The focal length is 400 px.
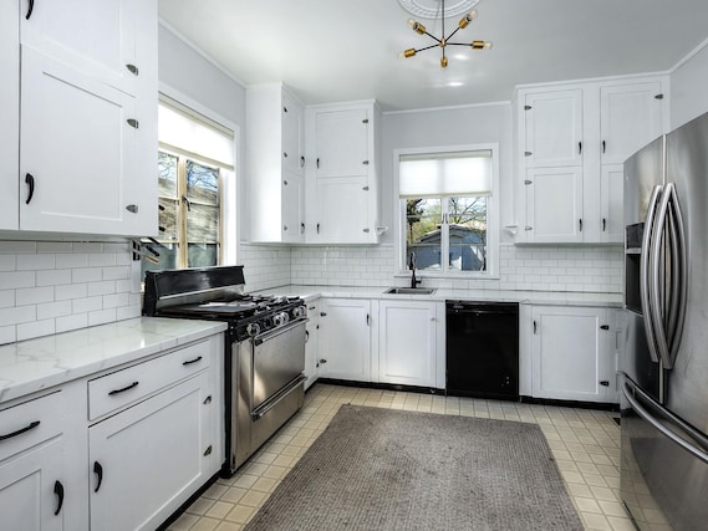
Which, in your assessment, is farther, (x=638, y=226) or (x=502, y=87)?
(x=502, y=87)

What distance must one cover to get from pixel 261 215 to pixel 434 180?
181 cm

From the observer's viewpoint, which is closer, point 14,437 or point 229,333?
point 14,437

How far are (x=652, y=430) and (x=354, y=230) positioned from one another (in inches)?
111

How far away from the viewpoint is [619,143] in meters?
3.35

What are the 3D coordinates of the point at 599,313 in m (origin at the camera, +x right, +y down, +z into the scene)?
(1.95, 0.39, 3.19)

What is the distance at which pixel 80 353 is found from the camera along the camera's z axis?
1.50m

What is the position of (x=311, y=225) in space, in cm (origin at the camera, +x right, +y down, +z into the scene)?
(-43, -41, 404)

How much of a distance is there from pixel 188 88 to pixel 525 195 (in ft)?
9.40

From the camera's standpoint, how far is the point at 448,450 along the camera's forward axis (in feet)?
8.40

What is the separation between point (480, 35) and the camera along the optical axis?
8.80 feet

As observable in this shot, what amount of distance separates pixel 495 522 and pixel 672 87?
353cm

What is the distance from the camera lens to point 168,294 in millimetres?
2403

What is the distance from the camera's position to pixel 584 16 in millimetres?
2487

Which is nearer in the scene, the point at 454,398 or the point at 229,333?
the point at 229,333

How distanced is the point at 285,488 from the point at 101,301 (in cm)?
140

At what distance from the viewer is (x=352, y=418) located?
304 centimetres

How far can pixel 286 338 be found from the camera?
277 centimetres

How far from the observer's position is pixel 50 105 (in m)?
1.49

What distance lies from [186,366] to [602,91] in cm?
379

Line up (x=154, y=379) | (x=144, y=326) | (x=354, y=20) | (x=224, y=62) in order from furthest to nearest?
(x=224, y=62)
(x=354, y=20)
(x=144, y=326)
(x=154, y=379)

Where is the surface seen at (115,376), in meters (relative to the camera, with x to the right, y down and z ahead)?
(-0.90, 0.42, 1.49)

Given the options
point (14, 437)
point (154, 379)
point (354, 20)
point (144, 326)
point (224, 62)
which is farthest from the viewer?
point (224, 62)
